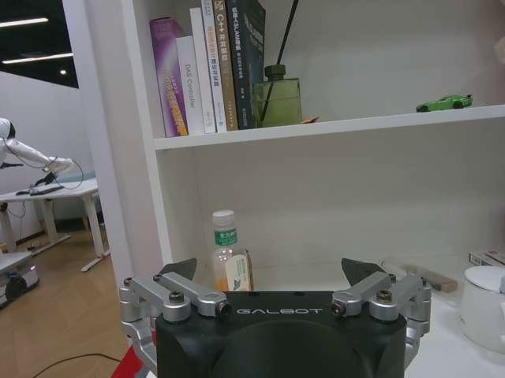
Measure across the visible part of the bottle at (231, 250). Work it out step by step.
Real span ≈ 5.9 cm
Endpoints: (213, 252), (245, 249)
Span in pixels = sqrt((245 - 213)^2 + (252 - 249)^2) = 32 px
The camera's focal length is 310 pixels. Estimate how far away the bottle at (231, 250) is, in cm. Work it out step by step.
Distance from the camera = focal length * real span / span in pixels = 310 * 5.9 / 32 = 57.2 cm
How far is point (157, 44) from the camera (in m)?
0.539
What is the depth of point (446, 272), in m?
0.679
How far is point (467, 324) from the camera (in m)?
0.471
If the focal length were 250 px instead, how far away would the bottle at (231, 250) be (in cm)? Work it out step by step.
Distance from the camera = focal length * real span / span in pixels = 250 * 5.9 / 32 = 46.1 cm
